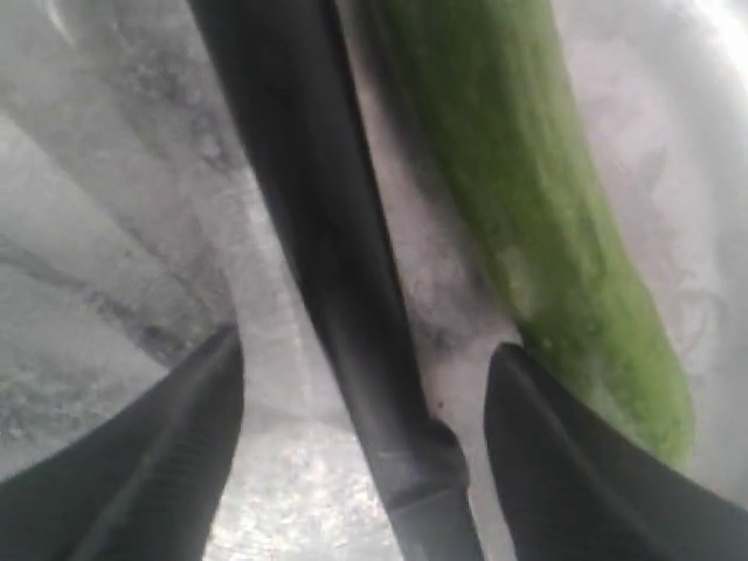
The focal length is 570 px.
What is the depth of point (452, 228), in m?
0.127
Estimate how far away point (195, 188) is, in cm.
11.9
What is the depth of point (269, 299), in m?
0.128
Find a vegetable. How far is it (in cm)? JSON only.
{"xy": [479, 63], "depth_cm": 9.9}
